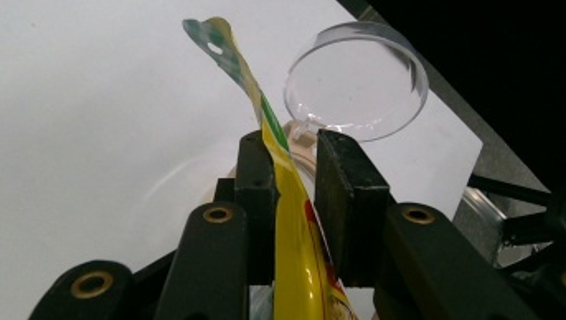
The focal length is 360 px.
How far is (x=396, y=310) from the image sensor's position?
7.3 cm

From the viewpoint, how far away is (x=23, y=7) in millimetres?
283

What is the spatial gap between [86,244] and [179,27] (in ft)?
0.712

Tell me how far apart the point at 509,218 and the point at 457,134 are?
1.205m

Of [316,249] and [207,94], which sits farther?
[207,94]

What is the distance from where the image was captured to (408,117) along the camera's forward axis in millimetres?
215

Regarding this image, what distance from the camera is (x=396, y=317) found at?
71 millimetres

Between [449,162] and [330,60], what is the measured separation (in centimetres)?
30.5

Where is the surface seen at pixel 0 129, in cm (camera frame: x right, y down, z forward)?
(-20.8, -2.2, 24.8)

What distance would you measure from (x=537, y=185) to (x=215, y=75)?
5.152ft

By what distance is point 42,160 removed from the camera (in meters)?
0.254

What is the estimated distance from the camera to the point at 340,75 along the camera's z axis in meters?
0.212

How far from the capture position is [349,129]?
0.237 meters

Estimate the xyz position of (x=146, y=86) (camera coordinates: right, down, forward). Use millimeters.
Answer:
(-121, -65, 309)

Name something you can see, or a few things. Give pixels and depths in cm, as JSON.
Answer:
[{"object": "bag", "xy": [297, 287], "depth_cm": 8.3}]

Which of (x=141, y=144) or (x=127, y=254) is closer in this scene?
(x=127, y=254)

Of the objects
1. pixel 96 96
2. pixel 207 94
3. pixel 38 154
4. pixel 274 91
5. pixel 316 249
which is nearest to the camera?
pixel 316 249

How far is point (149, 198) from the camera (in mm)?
280
